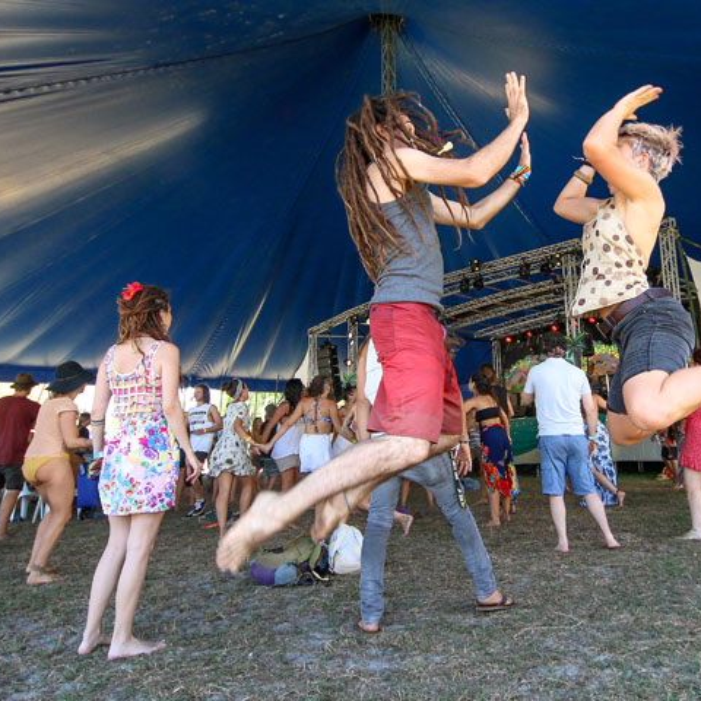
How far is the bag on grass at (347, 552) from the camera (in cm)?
441.8
